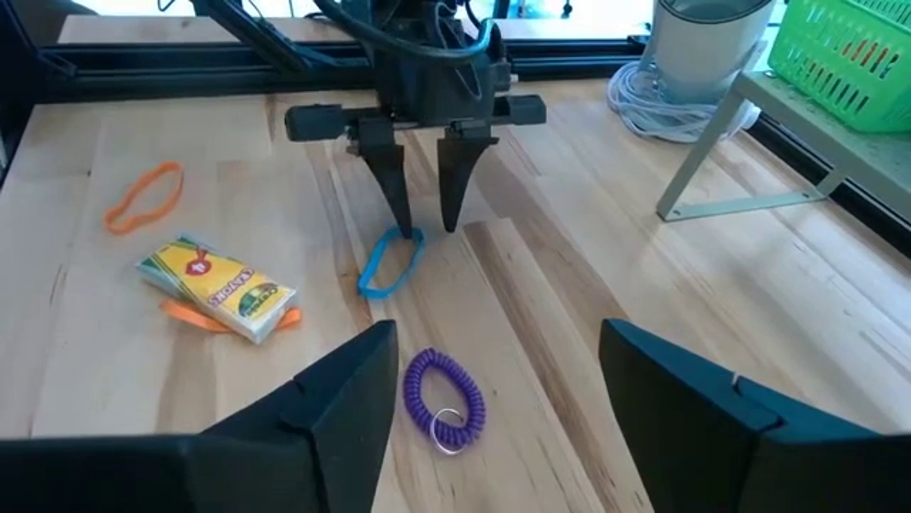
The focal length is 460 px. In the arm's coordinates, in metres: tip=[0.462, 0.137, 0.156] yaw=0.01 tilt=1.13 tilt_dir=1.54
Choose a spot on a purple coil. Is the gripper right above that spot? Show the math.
Purple coil: at (457, 436)
Where the gripper would land: below the image
Offset right in the image ≈ -0.002 m
Offset up in the image ≈ 0.042 m
Image right, in the arm's axes = (cos(yaw), sin(yaw)) = (cos(0.01), sin(0.01)) = (1.000, 0.010)
Image up, in the arm's axes = (-sin(yaw), cos(yaw)) = (-0.010, 1.000)
Move = offset right · image right + offset up · image up = -0.002 · (1.000, 0.010) + 0.042 · (-0.010, 1.000) = (-0.002, 0.042) m
New position = tip + move = (0.462, 0.137) + (-0.002, 0.042) = (0.460, 0.179) m
Distance to move = √((-0.002)² + 0.042²) = 0.042 m
Lined up (within 0.02 m)? 0.042 ≥ 0.02, so no
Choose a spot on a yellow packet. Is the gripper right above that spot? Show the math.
Yellow packet: at (207, 278)
Where the gripper would land: below the image
Offset right in the image ≈ -0.161 m
Offset up in the image ≈ 0.124 m
Image right, in the arm's axes = (cos(yaw), sin(yaw)) = (cos(0.01), sin(0.01)) = (1.000, 0.010)
Image up, in the arm's axes = (-sin(yaw), cos(yaw)) = (-0.010, 1.000)
Move = offset right · image right + offset up · image up = -0.161 · (1.000, 0.010) + 0.124 · (-0.010, 1.000) = (-0.162, 0.122) m
New position = tip + move = (0.462, 0.137) + (-0.162, 0.122) = (0.300, 0.259) m
Distance to move = √((-0.162)² + 0.122²) = 0.203 m
Lined up (within 0.02 m)? 0.203 ≥ 0.02, so no
